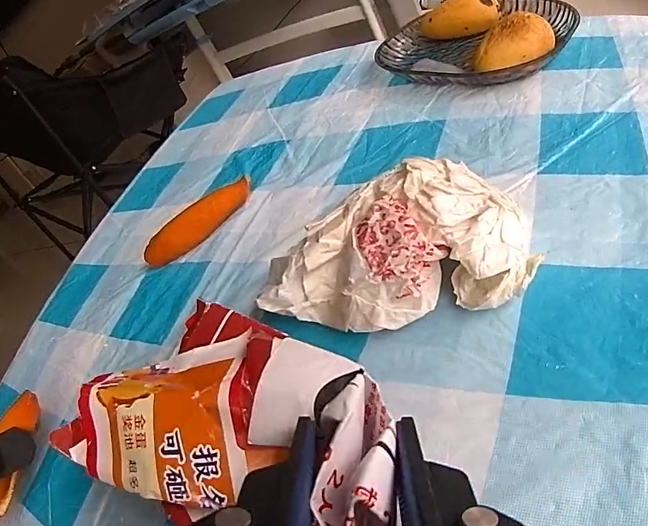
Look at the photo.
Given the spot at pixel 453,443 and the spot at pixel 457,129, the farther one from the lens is the spot at pixel 457,129.
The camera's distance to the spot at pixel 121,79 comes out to 927 mm.
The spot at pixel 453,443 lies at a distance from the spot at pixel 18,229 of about 2919 mm.
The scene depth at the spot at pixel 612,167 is 174 mm.
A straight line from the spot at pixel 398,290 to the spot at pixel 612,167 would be 118 mm long.
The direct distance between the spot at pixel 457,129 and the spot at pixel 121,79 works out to 943 mm.
